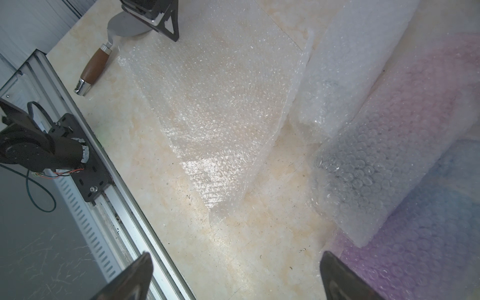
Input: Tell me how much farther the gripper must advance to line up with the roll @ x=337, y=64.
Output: around 19.3 centimeters
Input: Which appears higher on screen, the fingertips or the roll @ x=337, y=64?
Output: the roll @ x=337, y=64
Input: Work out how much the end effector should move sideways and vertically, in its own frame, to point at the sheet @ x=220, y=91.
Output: left 3.6 centimeters / up 4.6 centimeters
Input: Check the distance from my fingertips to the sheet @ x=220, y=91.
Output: around 29.6 centimeters
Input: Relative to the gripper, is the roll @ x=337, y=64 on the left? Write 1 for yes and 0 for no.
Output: 0
